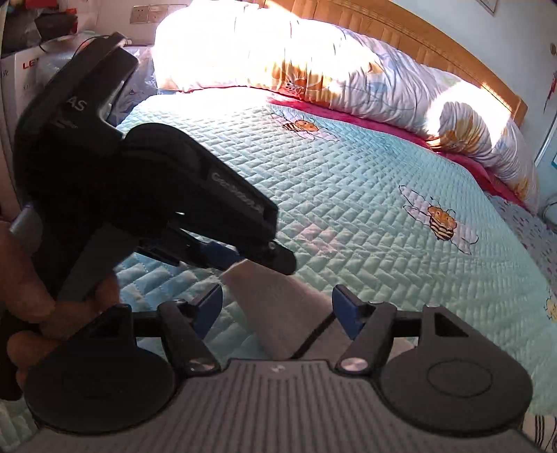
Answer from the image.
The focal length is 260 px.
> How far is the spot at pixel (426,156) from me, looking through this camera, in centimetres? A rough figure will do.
60 cm
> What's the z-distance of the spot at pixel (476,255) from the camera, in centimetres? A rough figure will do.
35 cm
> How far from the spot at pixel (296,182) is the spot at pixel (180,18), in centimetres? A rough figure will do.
48 cm
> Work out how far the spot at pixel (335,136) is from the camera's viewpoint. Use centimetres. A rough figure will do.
53 cm
